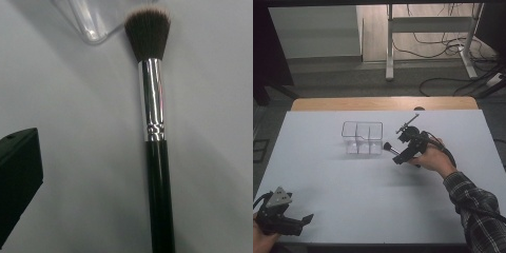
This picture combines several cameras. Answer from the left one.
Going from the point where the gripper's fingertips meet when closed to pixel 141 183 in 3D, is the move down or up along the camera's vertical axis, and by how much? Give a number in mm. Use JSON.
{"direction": "down", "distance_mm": 26}

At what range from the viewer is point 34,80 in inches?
5.64

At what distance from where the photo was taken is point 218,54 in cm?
14.0

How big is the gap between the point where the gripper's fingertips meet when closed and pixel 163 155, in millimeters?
19

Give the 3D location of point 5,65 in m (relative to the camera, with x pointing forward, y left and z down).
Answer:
(0.146, 0.077, -0.039)

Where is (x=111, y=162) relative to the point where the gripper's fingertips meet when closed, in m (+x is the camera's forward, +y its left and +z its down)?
(0.021, 0.019, 0.014)

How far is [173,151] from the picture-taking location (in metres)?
0.13

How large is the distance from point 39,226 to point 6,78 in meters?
0.09

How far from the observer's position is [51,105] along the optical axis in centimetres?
14.0

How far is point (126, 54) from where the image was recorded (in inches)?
5.63

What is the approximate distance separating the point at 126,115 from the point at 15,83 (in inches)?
2.88

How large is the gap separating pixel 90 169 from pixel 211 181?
6.9 centimetres

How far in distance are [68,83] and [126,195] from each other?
0.08 metres

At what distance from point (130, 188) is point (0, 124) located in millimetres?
87

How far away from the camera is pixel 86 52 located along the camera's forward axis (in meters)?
0.14

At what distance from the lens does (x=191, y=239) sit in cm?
12.4

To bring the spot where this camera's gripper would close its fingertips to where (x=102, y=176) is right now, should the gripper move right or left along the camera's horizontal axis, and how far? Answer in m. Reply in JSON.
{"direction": "left", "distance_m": 0.023}

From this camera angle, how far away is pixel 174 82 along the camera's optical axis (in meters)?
0.14

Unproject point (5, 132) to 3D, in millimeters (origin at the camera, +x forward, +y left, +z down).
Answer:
(139, 73, 4)

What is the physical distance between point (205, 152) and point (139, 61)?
0.07m

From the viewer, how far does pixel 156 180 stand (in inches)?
4.82

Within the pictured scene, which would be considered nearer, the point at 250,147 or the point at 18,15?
the point at 250,147

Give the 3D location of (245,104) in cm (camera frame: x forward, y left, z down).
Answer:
(13.4, -7.0, -1.3)
